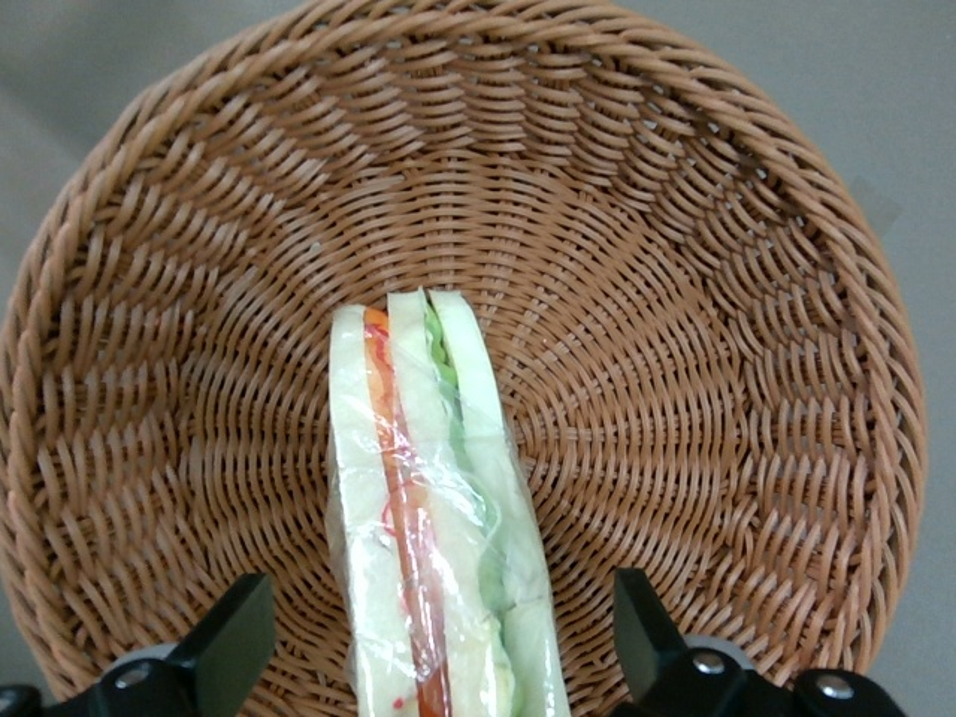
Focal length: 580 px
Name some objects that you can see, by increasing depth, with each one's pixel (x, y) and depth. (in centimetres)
- wrapped sandwich: [433, 535], 14.6 cm
- brown wicker basket: [701, 345], 22.4 cm

